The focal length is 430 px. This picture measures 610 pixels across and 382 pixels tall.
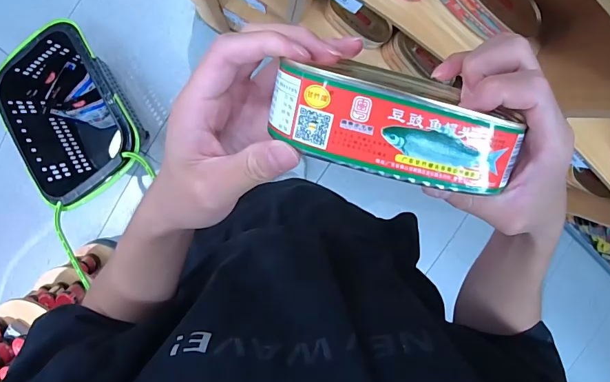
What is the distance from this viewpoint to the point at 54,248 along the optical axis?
1.572 meters

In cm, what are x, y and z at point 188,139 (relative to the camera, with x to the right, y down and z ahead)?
(-6.3, -2.8, 22.2)

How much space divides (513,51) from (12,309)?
4.052 feet

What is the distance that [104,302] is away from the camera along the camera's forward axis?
1.138ft

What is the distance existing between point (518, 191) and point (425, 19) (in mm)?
418

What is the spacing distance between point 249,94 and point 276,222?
29.4cm

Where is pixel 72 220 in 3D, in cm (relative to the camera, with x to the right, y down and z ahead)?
(-99.9, 13.1, 163.1)

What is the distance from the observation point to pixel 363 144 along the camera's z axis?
0.662 feet

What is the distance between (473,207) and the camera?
0.746 feet

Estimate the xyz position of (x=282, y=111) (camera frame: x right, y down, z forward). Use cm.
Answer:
(-1.2, -4.0, 21.1)

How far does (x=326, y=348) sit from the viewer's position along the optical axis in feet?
0.981

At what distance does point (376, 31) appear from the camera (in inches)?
31.93

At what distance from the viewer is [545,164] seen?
20.5cm

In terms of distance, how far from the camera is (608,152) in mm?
518

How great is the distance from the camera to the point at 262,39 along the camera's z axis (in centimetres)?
20.0

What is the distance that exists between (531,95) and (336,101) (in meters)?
0.098
